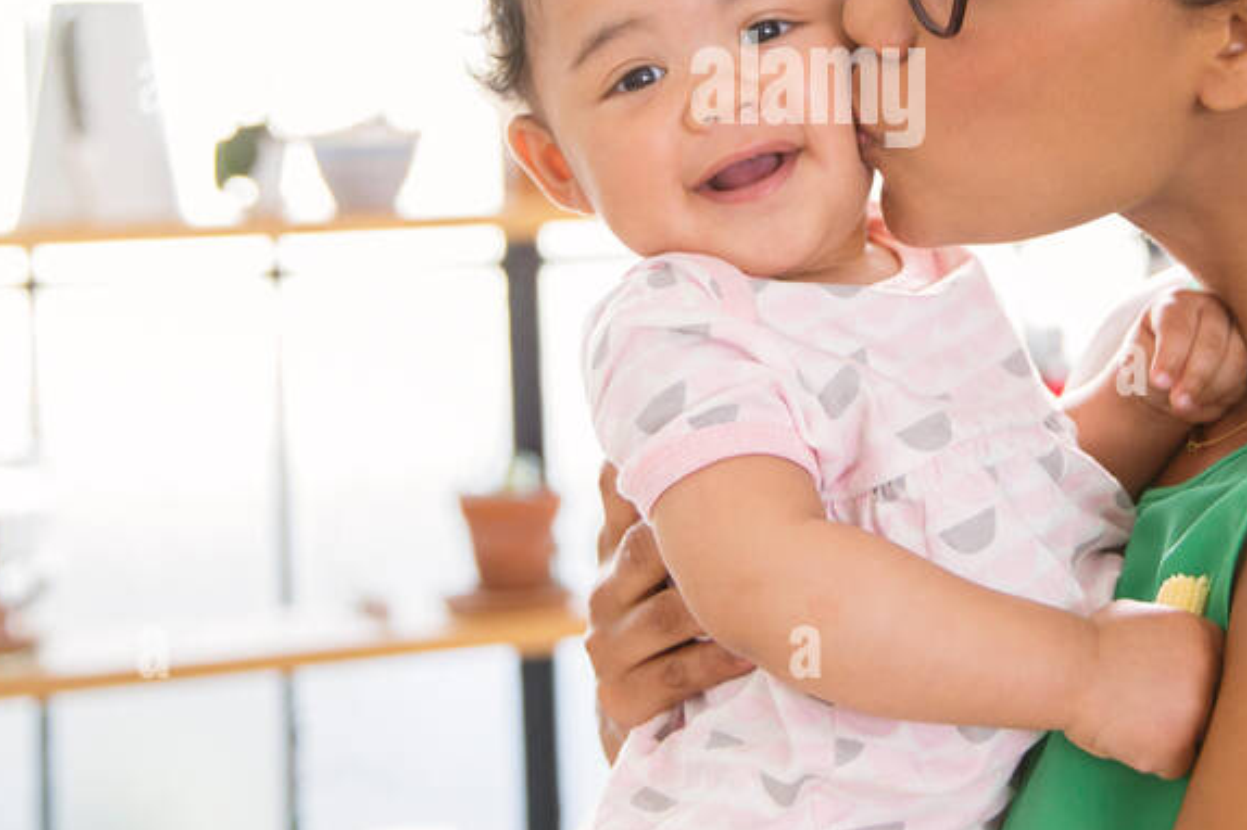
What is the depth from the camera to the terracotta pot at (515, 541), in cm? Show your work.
Opposite edges: (508, 486), (508, 597)
Real span across the view ≈ 16.1 cm
Apparent span = 597 - 486 = 111 px
Focal length ≈ 2090 px
Distance = focal length × real span / apparent span = 2090 × 16.1 / 111 = 303.1 cm
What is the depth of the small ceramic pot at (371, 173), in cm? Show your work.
Opposite edges: (308, 138), (420, 138)
Real span across the view ≈ 15.6 cm
Apparent span = 420 - 308 = 112 px
Distance = focal length × real span / apparent span = 2090 × 15.6 / 112 = 291.1 cm
